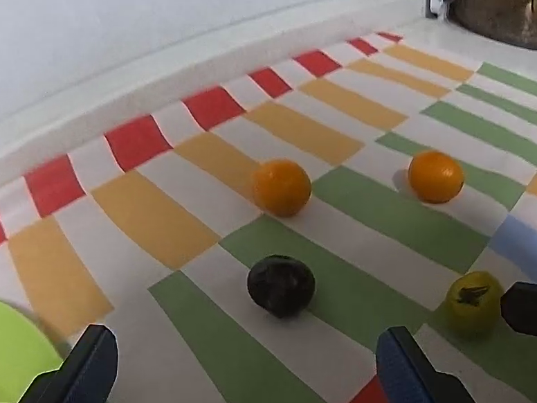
If a sheet slid horizontally across the camera's lens and covered the large orange at <433, 173> before the dark fruit at <279, 282>, which side did it come in from, left or right?
Right
After turning the image a quarter turn counterclockwise, would the dark fruit at <279, 282> sit above or below the large orange at <433, 173>?
Below
With a gradient filter shading the upper part of the frame, which of the large orange at <433, 173> or the dark fruit at <279, 282> receives heavier shading?
The large orange
